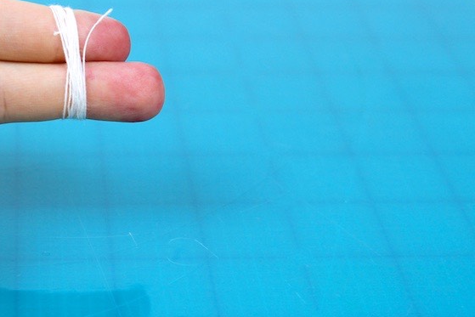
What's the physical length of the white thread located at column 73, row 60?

close to 0.030 m

